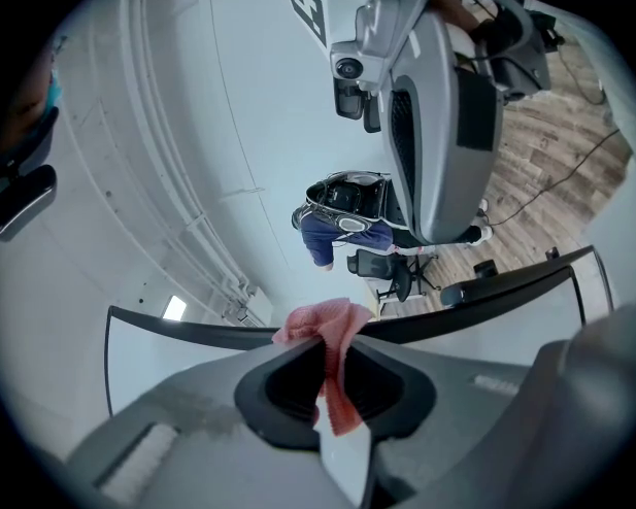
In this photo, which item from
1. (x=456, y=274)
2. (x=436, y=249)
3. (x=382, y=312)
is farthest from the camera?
(x=382, y=312)

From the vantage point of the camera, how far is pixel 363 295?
338.6 cm

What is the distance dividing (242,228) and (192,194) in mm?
896

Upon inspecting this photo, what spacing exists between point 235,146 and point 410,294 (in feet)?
10.860

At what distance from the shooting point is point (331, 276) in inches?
116.84

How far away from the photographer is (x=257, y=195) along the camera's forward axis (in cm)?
186.9

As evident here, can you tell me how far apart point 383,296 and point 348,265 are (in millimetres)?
731

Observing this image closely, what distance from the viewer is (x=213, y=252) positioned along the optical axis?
5.870ft

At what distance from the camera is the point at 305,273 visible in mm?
2943

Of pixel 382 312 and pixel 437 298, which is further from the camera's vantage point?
pixel 382 312

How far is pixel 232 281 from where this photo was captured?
7.346 ft

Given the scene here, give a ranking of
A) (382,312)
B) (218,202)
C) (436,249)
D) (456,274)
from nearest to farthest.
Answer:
1. (456,274)
2. (436,249)
3. (218,202)
4. (382,312)

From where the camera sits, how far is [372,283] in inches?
110.95

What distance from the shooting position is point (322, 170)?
162.2cm

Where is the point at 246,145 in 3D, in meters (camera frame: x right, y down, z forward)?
(-0.790, -1.197, 1.436)

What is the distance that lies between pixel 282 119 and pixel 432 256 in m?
2.308

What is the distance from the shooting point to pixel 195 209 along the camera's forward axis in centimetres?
150.9

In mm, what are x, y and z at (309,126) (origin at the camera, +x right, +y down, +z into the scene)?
(-94, -1287, 1303)

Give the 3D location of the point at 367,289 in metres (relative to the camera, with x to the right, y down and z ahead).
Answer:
(0.878, 0.616, 2.637)

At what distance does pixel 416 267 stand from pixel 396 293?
0.468m

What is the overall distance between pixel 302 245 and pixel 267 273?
3.547ft

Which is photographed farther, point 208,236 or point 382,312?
point 382,312

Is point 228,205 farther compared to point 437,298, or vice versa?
point 228,205
